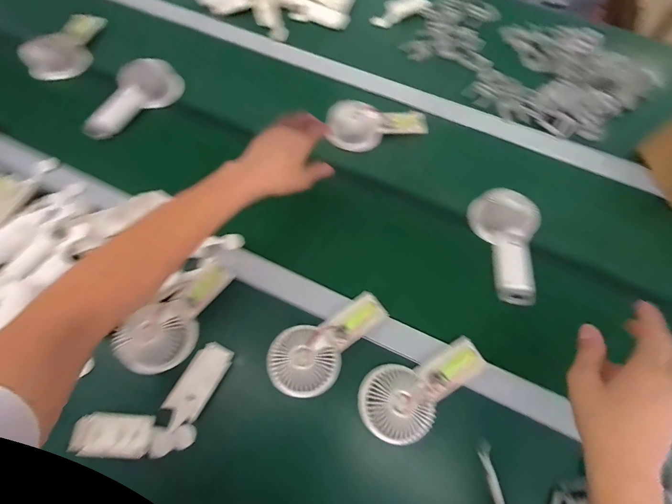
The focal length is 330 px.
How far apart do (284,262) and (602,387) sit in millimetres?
456

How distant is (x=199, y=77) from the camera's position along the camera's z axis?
2.612 feet

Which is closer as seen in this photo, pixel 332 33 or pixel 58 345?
pixel 58 345

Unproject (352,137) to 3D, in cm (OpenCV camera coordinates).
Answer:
(2.9, -20.5, 59.0)

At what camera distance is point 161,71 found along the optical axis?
2.096ft

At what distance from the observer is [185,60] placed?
2.449ft

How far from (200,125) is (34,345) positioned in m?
0.69

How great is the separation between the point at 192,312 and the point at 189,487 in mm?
280

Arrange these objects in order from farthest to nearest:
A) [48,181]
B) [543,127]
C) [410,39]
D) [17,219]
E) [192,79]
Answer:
[192,79] → [410,39] → [543,127] → [48,181] → [17,219]

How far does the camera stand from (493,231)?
51.0cm

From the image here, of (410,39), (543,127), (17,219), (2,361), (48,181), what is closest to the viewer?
(2,361)

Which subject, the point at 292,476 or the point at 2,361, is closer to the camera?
the point at 2,361

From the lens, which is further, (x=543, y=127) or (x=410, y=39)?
(x=410, y=39)

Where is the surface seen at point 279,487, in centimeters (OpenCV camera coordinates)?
(-9.0, 37.5, 52.3)

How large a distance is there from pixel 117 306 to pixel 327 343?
23.3cm

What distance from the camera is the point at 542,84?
26.00 inches

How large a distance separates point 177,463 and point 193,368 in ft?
0.64

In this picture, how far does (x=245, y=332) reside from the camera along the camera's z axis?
56.0 cm

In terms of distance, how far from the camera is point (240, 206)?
40.0 cm

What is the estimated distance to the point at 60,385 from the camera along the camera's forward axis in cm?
30.0

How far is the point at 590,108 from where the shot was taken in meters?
0.62

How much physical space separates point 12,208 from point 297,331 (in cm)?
47.9

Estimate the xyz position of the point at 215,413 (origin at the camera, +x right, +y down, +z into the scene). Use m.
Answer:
(-0.198, 0.265, 0.539)
